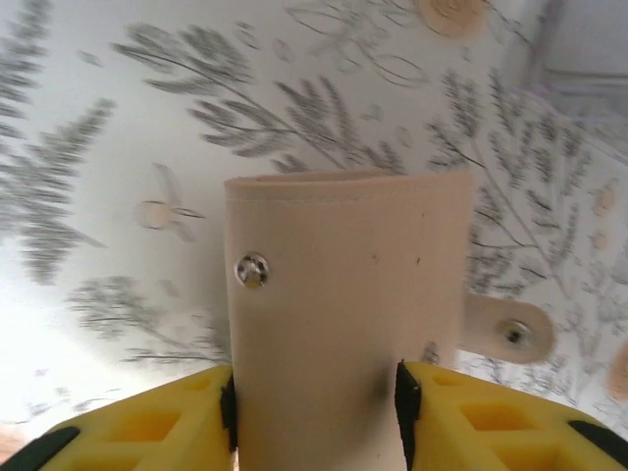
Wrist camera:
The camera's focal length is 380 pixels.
is pixel (577, 389) more distant from the lens than the tan card holder near (343, 294)
Write 1 for yes and 0 for no. -> 1
is pixel (587, 212) more distant from the lens than the silver stud near (252, 270)
Write 1 for yes and 0 for no. -> 1
is pixel (101, 45) more distant from the lens than pixel (452, 409)
Write 1 for yes and 0 for no. -> 1
is pixel (480, 161) more distant from the lens than pixel (93, 414)
Write 1 for yes and 0 for no. -> 1
Give me the range from the camera to pixel (110, 286). (Unit: meters) -> 0.104
